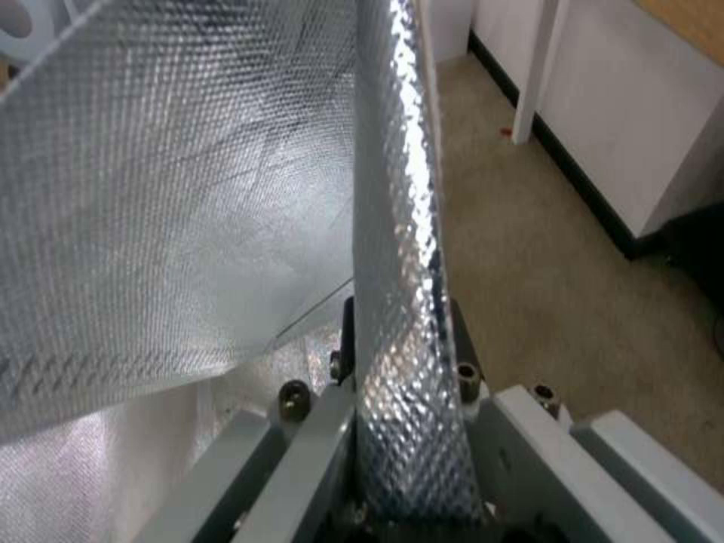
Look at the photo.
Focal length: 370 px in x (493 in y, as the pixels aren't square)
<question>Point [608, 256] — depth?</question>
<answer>980 mm.</answer>
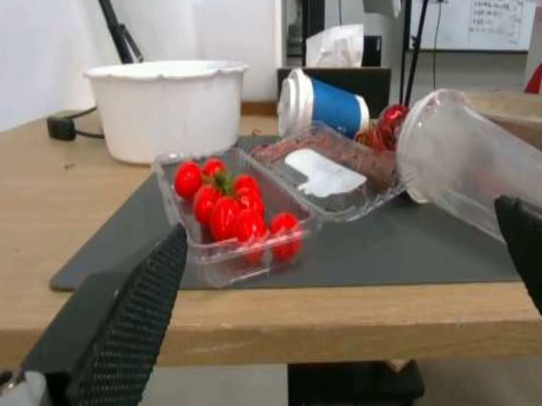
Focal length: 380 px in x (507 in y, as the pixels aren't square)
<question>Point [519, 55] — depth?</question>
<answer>2725 mm.</answer>
